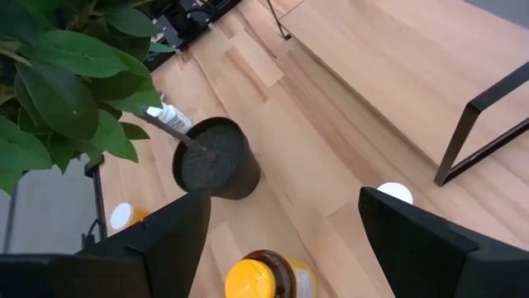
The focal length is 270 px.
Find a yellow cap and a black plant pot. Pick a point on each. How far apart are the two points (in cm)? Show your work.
Yellow cap: pixel (250, 281), depth ~ 24.5 cm
Black plant pot: pixel (217, 132), depth ~ 41.2 cm
Offset across the image ~ 15.8 cm
Depth offset = 41.2 - 24.5 = 16.7 cm
Straight-line distance = sqrt(offset across the image**2 + depth offset**2) = sqrt(15.8**2 + 16.7**2) = 23.0 cm
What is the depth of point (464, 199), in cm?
32.2
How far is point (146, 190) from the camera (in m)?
0.541
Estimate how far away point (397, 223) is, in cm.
8.1
